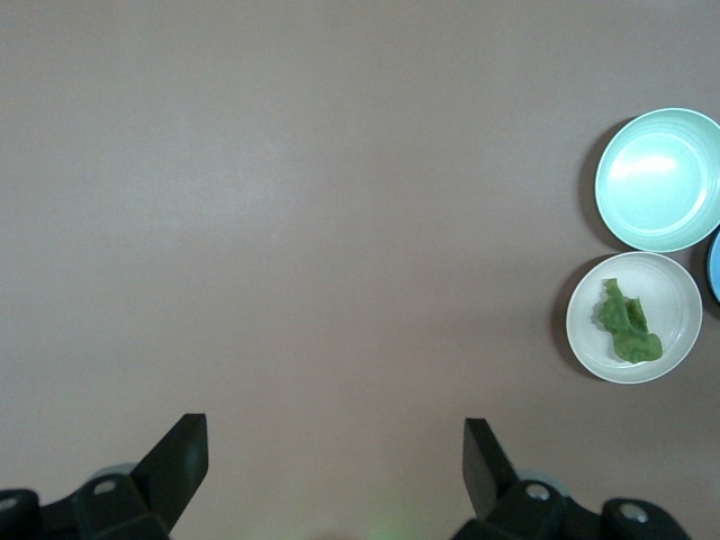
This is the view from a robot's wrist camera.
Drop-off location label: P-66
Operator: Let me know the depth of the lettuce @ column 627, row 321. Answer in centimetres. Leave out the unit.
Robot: 61.4
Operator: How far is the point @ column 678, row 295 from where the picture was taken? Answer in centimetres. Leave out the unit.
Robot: 63.5
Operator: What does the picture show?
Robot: A plain greyish surface with a few dishes at the right, one holding a green leafy item, and two black gripper fingers at the bottom.
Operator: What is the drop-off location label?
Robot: The drop-off location label is P-66.
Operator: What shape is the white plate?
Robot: Round
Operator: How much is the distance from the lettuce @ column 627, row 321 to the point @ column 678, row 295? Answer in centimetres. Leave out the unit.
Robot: 9.9
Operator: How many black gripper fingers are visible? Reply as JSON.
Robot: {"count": 2}
